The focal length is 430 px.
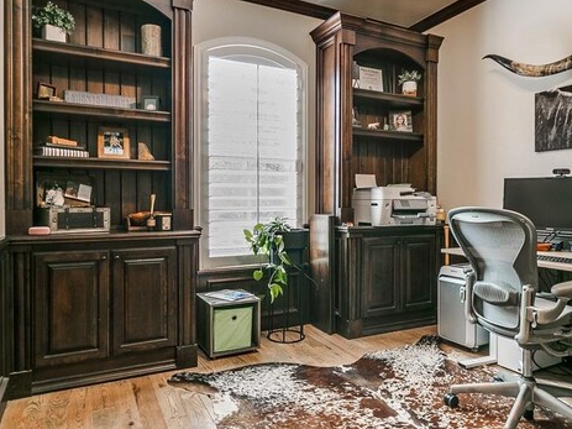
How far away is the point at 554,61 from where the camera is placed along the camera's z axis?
3150mm

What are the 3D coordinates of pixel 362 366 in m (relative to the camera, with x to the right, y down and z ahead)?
(0.53, 1.04, 2.99)

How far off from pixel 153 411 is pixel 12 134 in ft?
5.88

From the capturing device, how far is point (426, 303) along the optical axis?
395 cm

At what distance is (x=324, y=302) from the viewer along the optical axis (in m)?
3.83

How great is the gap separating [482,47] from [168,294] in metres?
3.32

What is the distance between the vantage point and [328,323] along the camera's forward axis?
379cm

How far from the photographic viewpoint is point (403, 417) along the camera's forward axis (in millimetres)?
2261

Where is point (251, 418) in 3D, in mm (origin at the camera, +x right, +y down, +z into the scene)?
(-176, 1052, 2284)

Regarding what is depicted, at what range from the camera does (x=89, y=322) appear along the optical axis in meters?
2.78

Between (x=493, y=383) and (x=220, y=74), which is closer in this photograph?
(x=493, y=383)

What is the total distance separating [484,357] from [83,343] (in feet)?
8.80

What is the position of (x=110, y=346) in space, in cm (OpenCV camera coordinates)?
(-111, 84, 284)

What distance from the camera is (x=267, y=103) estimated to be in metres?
3.84

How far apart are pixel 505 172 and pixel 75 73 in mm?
3427

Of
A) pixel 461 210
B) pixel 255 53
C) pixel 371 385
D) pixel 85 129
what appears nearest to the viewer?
pixel 461 210

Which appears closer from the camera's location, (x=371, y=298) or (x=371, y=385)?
(x=371, y=385)

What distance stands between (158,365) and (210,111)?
198 cm

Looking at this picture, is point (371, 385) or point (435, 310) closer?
point (371, 385)

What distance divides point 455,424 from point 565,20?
2900mm

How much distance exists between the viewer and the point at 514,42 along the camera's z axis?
345 cm

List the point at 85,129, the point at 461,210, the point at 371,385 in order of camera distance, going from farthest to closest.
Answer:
the point at 85,129
the point at 371,385
the point at 461,210

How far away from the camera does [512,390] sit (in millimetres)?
2232
